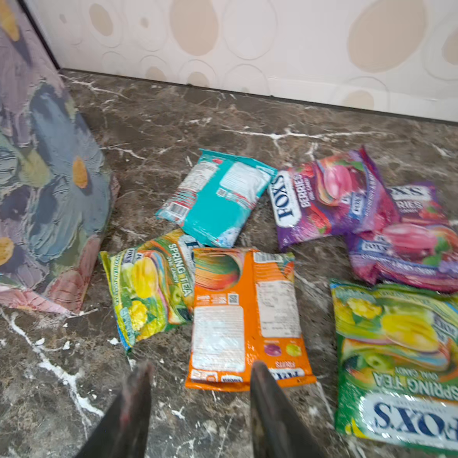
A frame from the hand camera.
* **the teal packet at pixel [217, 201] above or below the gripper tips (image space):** above
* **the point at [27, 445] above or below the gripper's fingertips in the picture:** below
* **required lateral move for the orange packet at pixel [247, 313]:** right
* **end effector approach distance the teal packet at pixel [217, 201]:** 28.6 cm
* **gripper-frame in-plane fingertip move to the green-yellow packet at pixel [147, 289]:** 6.1 cm to the left, then 11.5 cm down
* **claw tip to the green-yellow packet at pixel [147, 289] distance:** 23.0 cm
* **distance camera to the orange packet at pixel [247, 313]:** 28.8 cm
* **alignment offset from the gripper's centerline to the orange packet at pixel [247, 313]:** 5.5 cm to the right, then 11.9 cm down
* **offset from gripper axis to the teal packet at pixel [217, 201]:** 2.9 cm to the right, then 4.5 cm down
